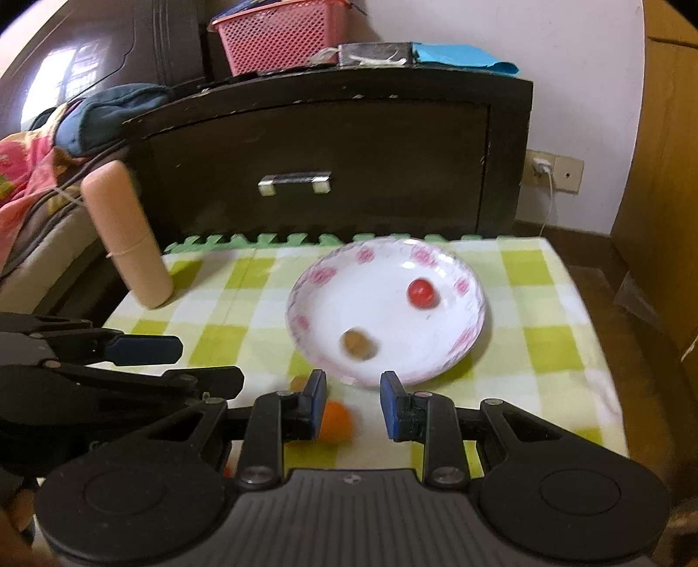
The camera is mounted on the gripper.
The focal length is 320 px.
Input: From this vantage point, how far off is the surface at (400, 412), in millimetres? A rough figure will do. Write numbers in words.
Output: one hundred one millimetres
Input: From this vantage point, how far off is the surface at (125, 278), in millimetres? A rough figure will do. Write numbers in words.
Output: three hundred thirty millimetres
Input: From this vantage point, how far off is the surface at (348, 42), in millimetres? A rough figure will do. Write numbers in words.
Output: five hundred forty-one millimetres
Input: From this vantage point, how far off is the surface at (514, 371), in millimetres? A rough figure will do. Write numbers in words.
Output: two hundred sixty-four millimetres
